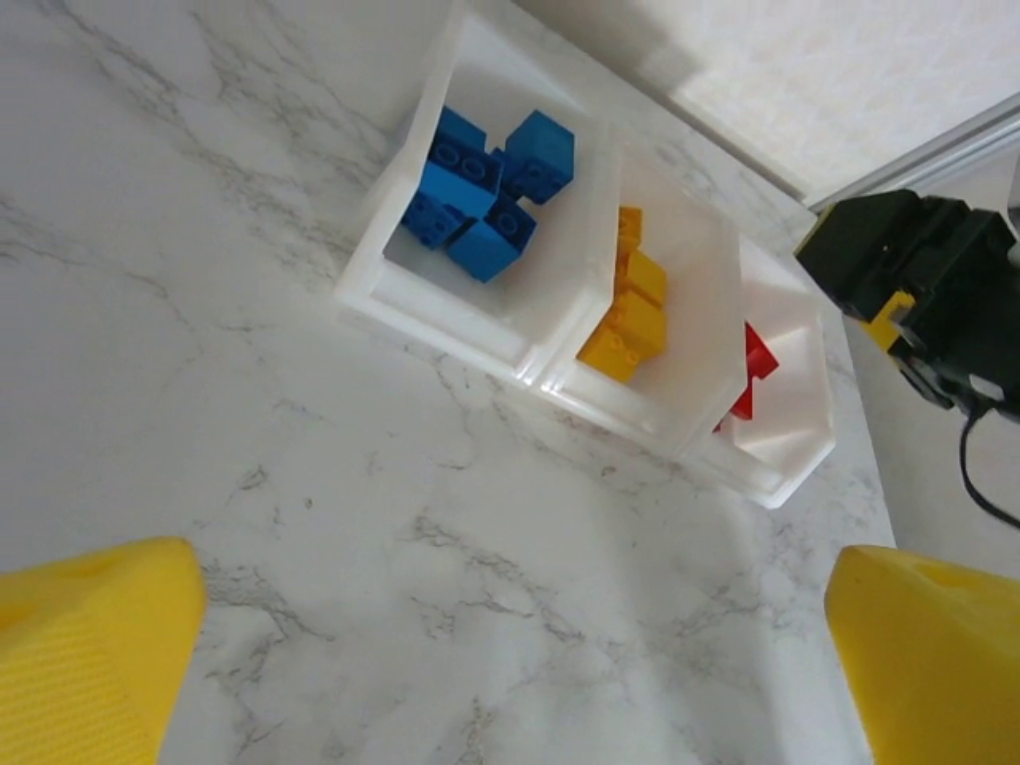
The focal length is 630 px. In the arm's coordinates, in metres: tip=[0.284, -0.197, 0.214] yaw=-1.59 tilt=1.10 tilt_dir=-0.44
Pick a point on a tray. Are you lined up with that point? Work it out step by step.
Tray: at (439, 327)
Spot straight below the gripper: (190, 623)
Gap right in the picture ≈ 0.079 m
Gap up in the picture ≈ 0.144 m
Picture right, in the arm's axes = (cos(yaw), sin(yaw)) = (cos(-1.59), sin(-1.59)) = (-0.019, -1.000)
Picture up, in the arm's axes = (-sin(yaw), cos(yaw)) = (1.000, -0.019)
Move = gap right * picture right + gap up * picture up = 0.079 * (-0.019, -1.000) + 0.144 * (1.000, -0.019) = (0.142, -0.082) m
Goal = tip + move = (0.284, -0.197) + (0.142, -0.082) = (0.426, -0.279) m
Length of the move = sqrt(0.142^2 + (-0.082)^2) = 0.164 m
Lined up (within 0.02 m)? 0.164 >= 0.02, so no
